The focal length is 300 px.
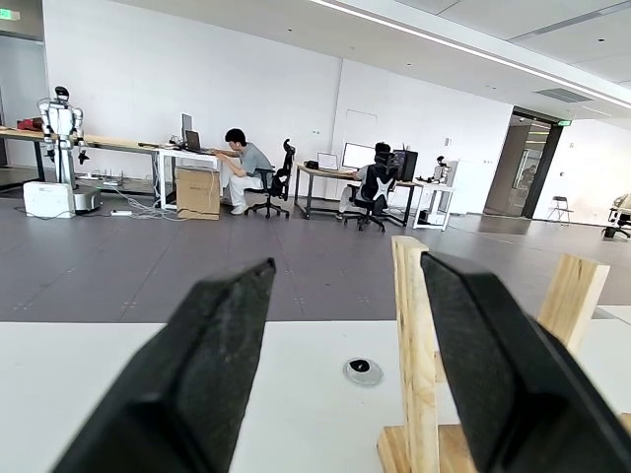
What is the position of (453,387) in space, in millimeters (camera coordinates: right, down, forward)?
(32, 37, 80)

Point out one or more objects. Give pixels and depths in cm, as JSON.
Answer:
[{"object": "stool legs", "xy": [414, 345], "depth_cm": 21.9}, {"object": "small round grommet", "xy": [364, 371], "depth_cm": 42.5}]

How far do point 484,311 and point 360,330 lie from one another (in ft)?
1.536

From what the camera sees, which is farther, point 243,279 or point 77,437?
point 243,279

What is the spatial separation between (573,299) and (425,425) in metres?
0.157

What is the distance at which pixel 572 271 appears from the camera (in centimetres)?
24.6

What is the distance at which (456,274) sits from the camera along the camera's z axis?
76 mm

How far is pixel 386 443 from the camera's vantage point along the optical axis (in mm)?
296

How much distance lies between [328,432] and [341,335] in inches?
7.12

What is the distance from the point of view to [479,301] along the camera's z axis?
6.7 cm

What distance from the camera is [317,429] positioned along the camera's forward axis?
1.067 feet

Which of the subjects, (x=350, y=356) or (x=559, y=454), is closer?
(x=559, y=454)

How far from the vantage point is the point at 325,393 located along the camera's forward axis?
0.373 metres

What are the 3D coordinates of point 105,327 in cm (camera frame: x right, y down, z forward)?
(-31.8, 10.5, 41.5)

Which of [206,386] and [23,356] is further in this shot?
[23,356]

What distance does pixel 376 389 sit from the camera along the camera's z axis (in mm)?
395

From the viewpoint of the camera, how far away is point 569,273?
249 millimetres

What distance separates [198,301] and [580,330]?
0.968ft
